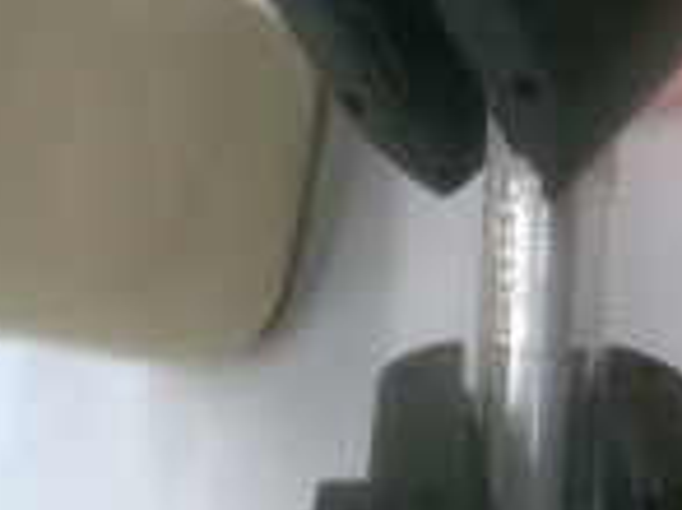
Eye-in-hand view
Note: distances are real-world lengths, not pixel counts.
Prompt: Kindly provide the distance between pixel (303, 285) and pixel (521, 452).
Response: roughly 5.9 in

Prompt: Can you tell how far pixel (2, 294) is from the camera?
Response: roughly 7.5 in

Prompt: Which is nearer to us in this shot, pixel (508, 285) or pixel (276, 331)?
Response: pixel (508, 285)

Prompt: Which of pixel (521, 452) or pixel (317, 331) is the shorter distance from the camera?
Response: pixel (521, 452)

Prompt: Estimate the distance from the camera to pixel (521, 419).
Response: roughly 3.2 in

